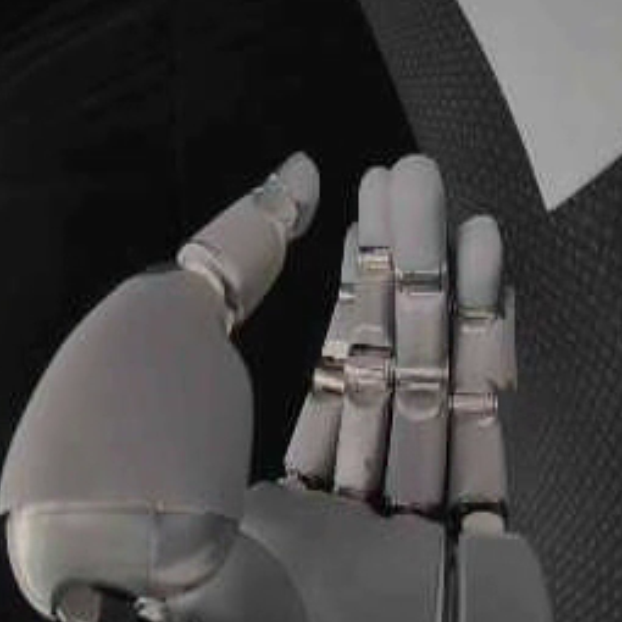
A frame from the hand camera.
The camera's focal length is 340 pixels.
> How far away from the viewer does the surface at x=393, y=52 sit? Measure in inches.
12.8 inches from the camera.
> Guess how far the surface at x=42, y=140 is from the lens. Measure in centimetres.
The surface at x=42, y=140 sits about 72.4 centimetres away.
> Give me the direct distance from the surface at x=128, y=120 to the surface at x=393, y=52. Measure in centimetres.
roughly 69.5 centimetres
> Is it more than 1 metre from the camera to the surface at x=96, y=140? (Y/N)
N
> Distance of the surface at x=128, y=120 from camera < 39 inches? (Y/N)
Y
